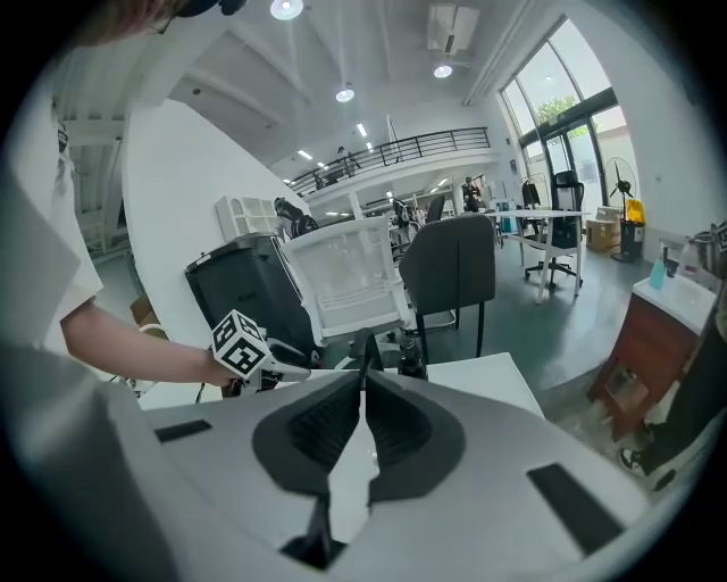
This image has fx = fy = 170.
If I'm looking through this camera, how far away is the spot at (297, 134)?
The depth is 399.0 cm.
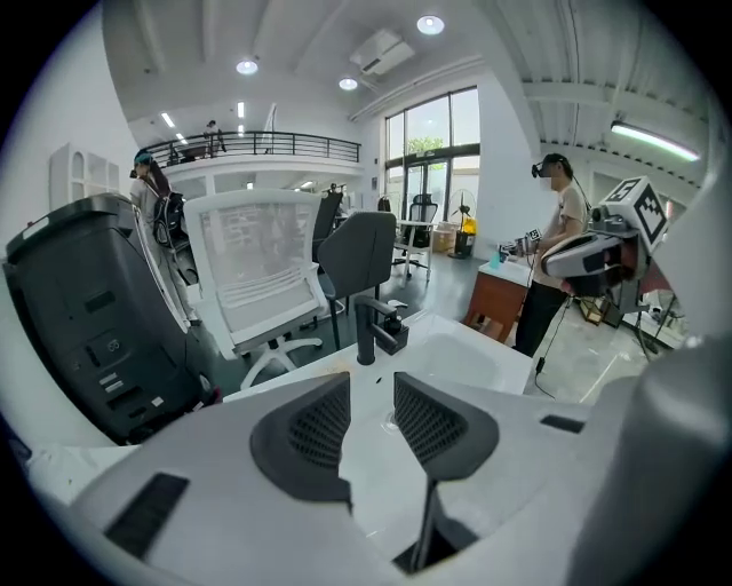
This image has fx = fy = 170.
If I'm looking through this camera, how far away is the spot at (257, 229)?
The depth is 47.0 cm.
